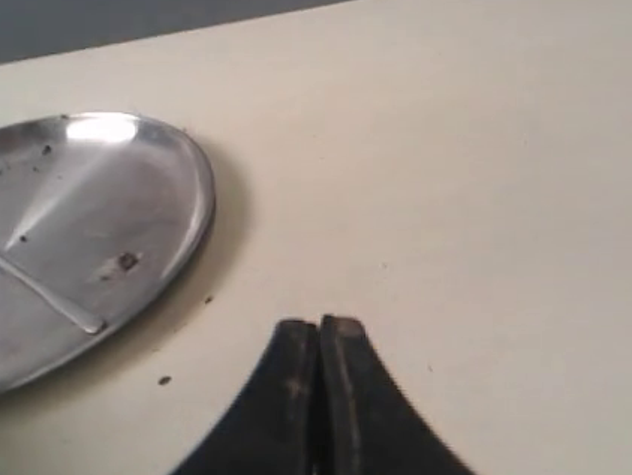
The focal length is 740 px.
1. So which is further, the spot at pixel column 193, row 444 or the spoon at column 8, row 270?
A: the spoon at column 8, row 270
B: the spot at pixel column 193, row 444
A
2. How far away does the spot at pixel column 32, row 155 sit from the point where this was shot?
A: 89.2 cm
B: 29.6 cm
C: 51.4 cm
C
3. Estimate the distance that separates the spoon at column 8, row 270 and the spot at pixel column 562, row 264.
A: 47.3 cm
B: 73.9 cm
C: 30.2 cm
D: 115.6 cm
C
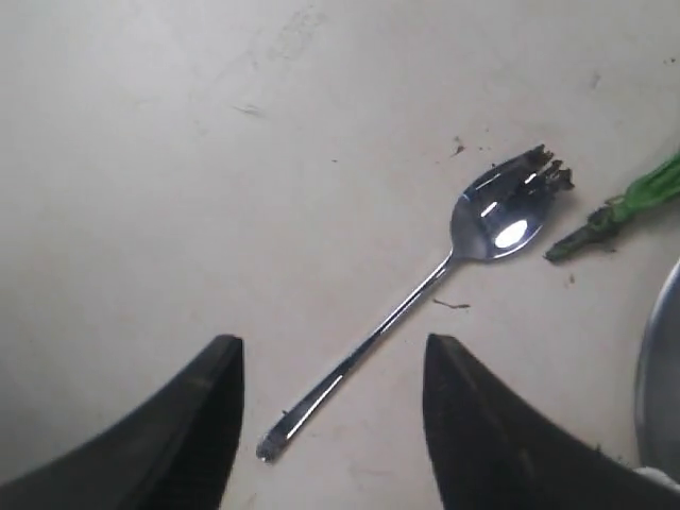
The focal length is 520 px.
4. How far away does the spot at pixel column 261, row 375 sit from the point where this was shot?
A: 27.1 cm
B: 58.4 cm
A
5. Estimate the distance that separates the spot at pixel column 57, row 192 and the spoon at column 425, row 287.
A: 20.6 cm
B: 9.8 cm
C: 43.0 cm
A
